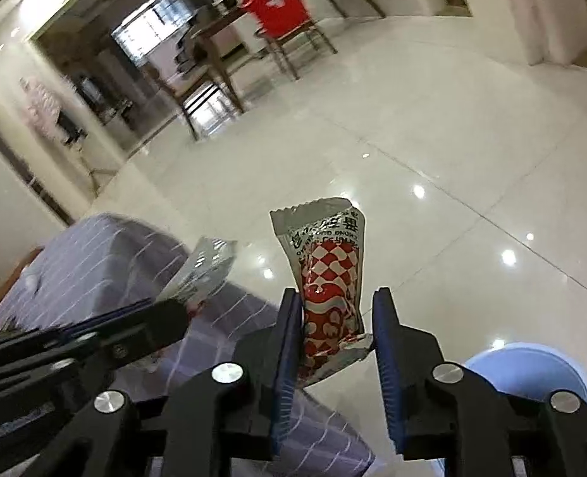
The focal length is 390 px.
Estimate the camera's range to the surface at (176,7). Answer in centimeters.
412.3
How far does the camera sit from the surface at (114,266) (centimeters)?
32.5
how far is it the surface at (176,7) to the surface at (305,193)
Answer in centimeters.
399.2
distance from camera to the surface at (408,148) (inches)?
55.0
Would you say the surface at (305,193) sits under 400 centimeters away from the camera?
Yes.
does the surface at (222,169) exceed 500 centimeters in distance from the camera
No.
